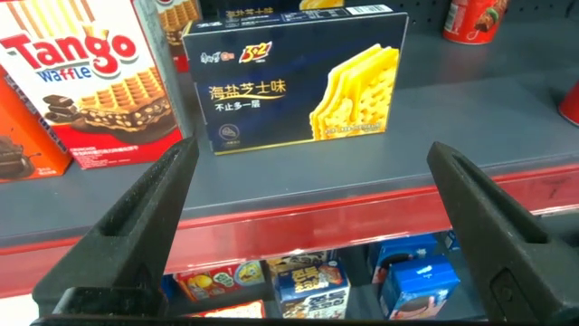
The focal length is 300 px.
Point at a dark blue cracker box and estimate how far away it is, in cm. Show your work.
Pixel: (294, 71)
Endpoints: (197, 89), (398, 63)
Span in the image = sqrt((398 - 197)**2 + (89 - 63)**2) = 203 px
Real span ~ 14.8 cm
Distance from the camera = focal length * real span / span in the image = 300 * 14.8 / 203 = 21.9 cm
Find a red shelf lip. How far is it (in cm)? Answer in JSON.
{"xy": [238, 236], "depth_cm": 21.0}
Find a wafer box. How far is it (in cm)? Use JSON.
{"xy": [87, 60], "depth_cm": 17.9}
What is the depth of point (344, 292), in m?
0.422
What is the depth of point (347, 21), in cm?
19.4
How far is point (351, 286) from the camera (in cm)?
56.1
